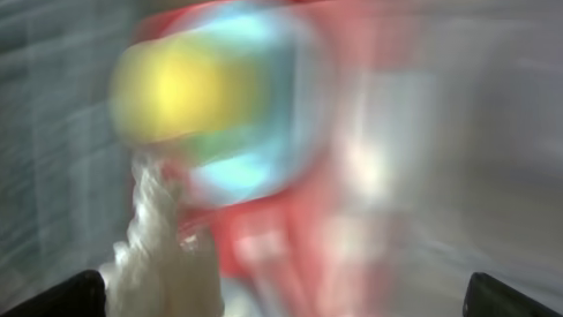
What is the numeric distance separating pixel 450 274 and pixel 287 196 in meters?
0.13

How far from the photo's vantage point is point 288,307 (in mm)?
315

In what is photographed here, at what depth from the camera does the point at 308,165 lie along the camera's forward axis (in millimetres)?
293

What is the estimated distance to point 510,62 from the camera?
209mm

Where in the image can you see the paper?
(162,280)

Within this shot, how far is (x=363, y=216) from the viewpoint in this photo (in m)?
0.27

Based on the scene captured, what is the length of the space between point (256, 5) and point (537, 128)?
0.22 metres

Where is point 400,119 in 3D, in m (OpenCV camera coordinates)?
(0.080, -0.026, 0.249)

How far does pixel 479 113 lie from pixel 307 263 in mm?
168

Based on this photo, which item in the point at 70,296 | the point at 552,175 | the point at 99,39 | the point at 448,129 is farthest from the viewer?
the point at 99,39

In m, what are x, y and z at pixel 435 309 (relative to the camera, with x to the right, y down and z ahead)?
(0.102, 0.100, 0.247)

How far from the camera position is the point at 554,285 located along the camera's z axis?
0.21 metres

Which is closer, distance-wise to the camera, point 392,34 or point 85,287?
point 85,287

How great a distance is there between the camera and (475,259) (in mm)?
230

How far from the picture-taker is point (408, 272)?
25.6cm

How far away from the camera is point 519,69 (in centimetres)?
20.6

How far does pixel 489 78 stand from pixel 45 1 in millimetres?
524

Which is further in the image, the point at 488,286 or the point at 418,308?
the point at 418,308
